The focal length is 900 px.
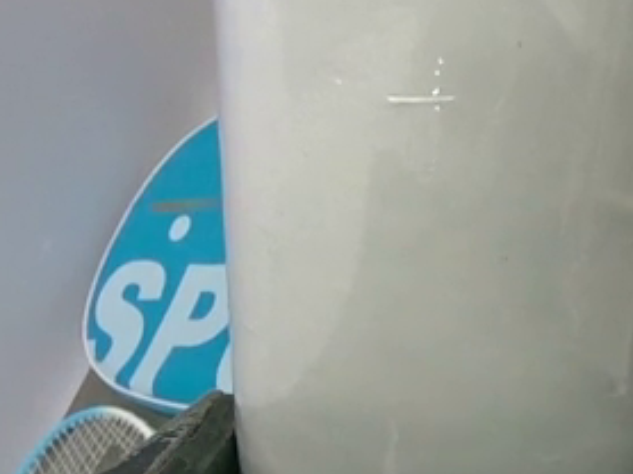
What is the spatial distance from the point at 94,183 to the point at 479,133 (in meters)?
0.69

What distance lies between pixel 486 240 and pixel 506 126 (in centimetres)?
1.2

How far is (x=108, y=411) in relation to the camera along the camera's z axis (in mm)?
656

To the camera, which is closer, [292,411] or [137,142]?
[292,411]

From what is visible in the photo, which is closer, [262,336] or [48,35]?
[262,336]

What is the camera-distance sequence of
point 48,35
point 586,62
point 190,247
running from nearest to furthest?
point 586,62 < point 190,247 < point 48,35

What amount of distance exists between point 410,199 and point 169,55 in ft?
2.37

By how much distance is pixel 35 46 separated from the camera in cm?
72.6

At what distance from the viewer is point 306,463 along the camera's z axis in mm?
107

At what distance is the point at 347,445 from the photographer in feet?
0.34

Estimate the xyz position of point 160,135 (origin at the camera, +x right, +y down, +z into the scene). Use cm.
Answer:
(-12.6, -8.3, 78.7)

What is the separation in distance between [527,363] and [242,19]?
0.05 meters

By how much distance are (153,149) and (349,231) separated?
703mm

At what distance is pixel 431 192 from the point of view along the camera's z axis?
0.10 metres

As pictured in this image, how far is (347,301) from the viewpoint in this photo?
10.0cm

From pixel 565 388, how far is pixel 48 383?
690 mm

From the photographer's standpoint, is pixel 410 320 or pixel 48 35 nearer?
pixel 410 320

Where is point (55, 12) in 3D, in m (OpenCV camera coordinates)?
(-0.193, -0.168, 0.734)

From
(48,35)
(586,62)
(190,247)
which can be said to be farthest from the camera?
(48,35)

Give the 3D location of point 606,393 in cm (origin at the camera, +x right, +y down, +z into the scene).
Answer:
(3.4, 1.8, 10.1)

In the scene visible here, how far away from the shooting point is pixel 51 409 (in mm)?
740

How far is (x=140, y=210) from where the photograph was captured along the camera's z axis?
0.75m

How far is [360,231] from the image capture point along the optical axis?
0.10 metres
